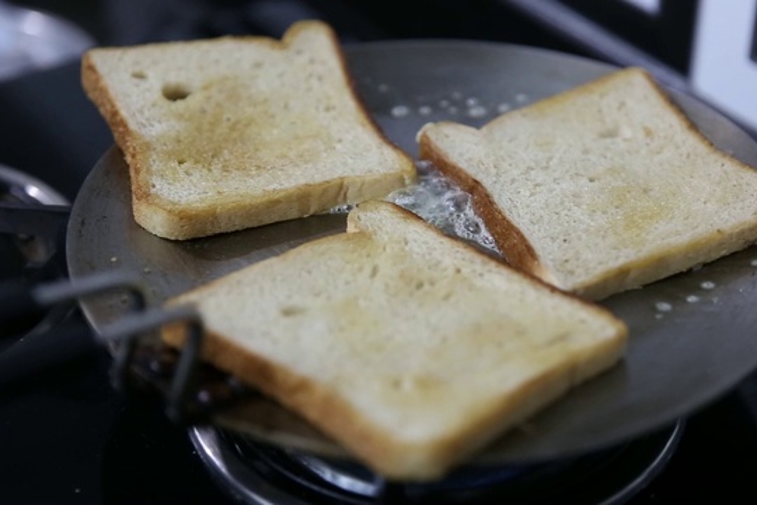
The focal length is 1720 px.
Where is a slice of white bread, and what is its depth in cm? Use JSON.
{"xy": [403, 340], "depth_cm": 57.5}
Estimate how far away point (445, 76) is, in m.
0.761
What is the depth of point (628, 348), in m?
0.599
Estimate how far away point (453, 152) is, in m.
0.692
